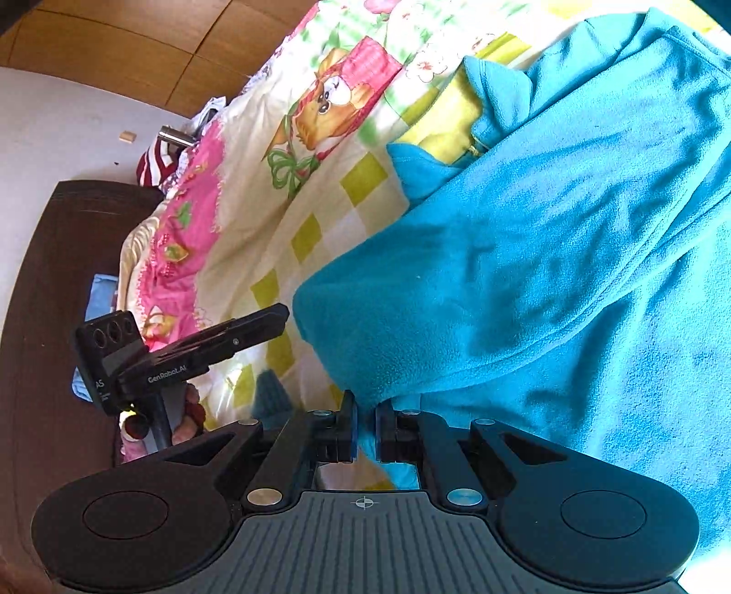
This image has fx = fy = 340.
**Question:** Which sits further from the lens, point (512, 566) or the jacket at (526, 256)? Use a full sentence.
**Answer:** When the jacket at (526, 256) and point (512, 566) are compared by camera distance, the farther is the jacket at (526, 256).

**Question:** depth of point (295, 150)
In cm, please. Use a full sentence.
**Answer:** From where the picture was taken, point (295, 150) is about 45.4 cm away.

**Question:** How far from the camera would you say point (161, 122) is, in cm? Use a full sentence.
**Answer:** Point (161, 122) appears at a camera distance of 153.4 cm.

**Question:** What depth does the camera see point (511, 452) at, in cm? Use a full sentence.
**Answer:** From the viewpoint of this photo, point (511, 452) is 7.0 cm away.

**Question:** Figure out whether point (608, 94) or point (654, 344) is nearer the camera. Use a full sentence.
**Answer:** In this photo, of point (654, 344) and point (608, 94), the one closer to the camera is point (654, 344).

